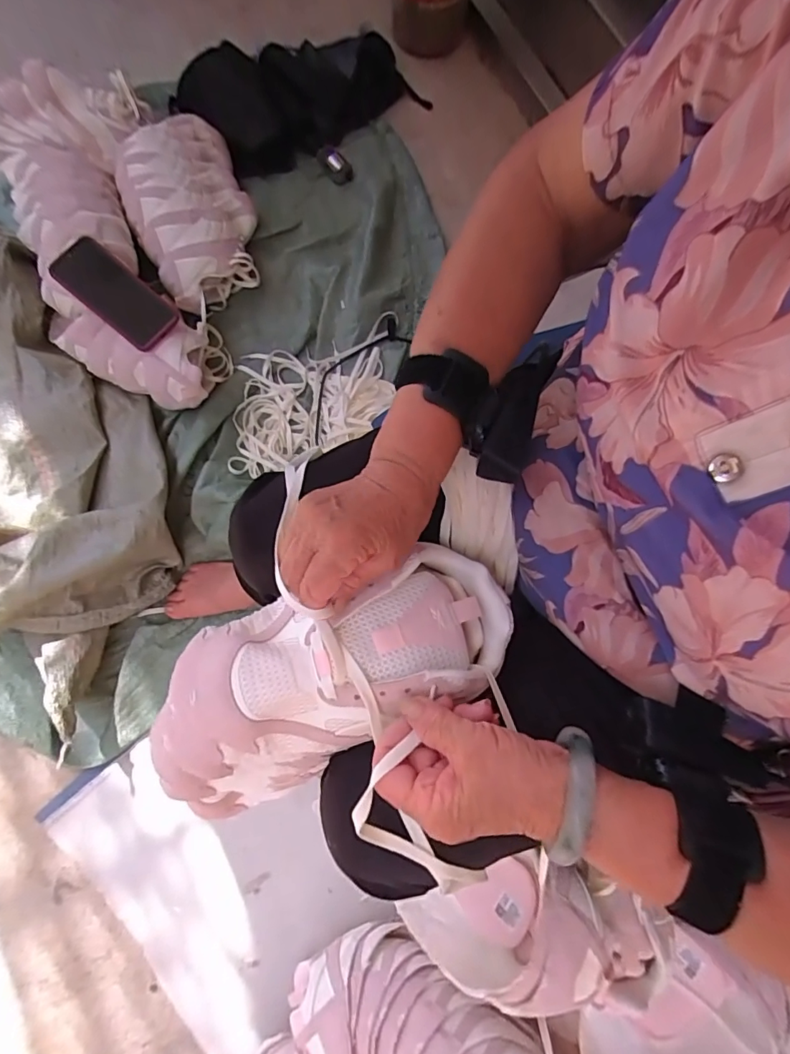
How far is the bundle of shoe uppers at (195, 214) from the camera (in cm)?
86.4
